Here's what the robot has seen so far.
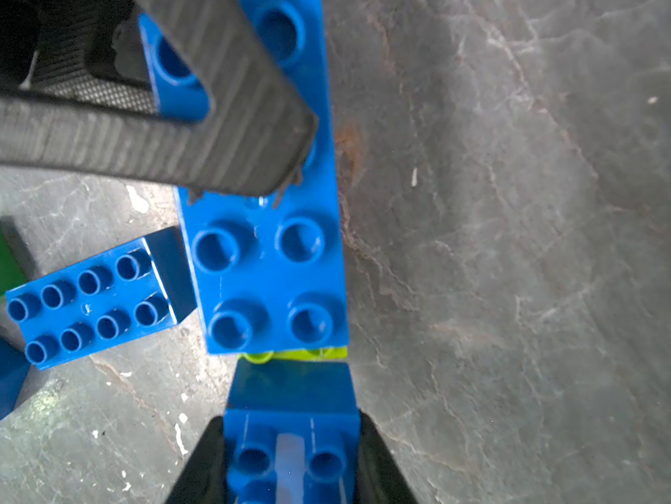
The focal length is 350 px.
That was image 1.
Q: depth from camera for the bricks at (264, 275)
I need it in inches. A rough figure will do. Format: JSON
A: {"answer_in": 3}
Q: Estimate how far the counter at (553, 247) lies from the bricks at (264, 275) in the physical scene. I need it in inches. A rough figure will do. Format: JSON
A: {"answer_in": 4}
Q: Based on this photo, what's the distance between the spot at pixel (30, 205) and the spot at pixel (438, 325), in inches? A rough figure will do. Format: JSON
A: {"answer_in": 7}
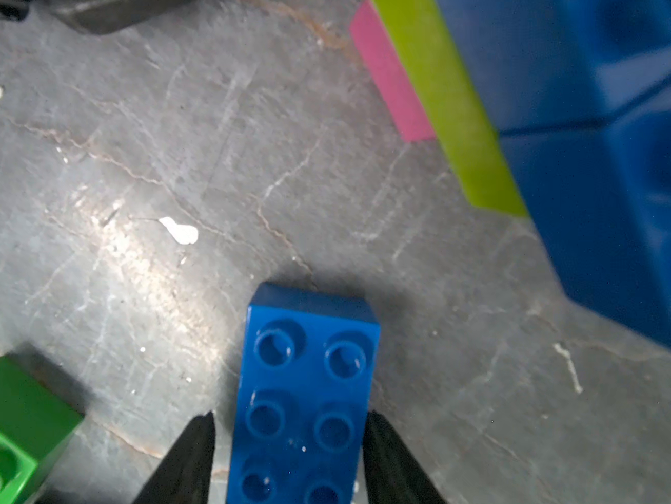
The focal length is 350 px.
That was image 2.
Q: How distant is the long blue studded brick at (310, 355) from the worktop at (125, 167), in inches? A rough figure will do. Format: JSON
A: {"answer_in": 3}
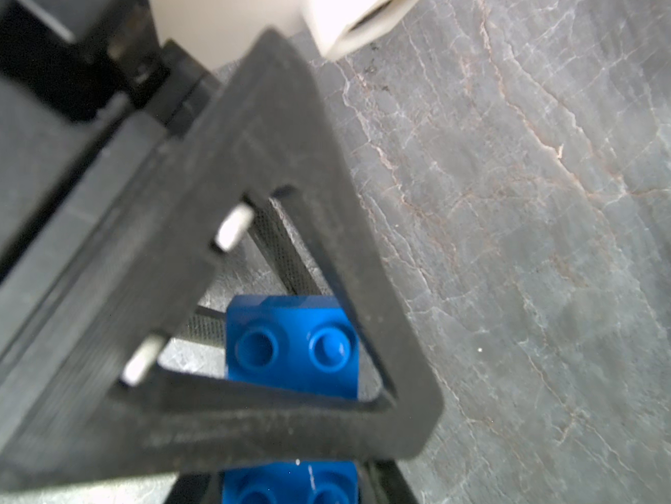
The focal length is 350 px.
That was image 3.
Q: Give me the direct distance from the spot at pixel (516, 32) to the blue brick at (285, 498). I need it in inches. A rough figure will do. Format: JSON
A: {"answer_in": 9}
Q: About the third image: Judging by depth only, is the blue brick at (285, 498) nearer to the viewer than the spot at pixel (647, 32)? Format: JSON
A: {"answer": true}
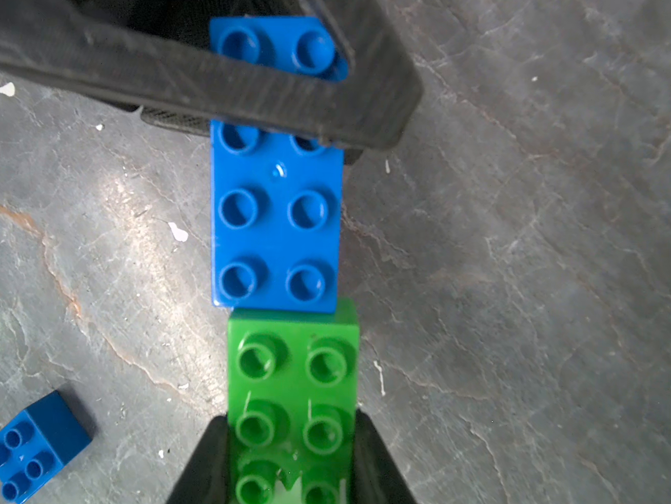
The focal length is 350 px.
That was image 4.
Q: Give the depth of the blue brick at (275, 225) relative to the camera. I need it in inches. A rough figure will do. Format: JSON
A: {"answer_in": 3}
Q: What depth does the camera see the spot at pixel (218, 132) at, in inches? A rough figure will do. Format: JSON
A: {"answer_in": 3}
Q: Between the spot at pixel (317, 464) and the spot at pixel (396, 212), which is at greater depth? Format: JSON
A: {"answer": "spot at pixel (396, 212)"}
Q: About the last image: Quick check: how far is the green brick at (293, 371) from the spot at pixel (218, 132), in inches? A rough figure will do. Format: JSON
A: {"answer_in": 2}
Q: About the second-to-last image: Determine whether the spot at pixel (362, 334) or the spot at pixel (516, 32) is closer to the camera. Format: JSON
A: {"answer": "spot at pixel (362, 334)"}
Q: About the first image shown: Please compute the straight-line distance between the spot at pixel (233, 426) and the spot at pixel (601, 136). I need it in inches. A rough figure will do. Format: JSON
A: {"answer_in": 5}
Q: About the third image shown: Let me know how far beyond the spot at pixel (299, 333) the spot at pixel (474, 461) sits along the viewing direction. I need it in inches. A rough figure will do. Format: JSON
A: {"answer_in": 4}
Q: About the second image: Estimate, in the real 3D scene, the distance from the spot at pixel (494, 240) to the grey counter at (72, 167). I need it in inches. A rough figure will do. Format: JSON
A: {"answer_in": 5}
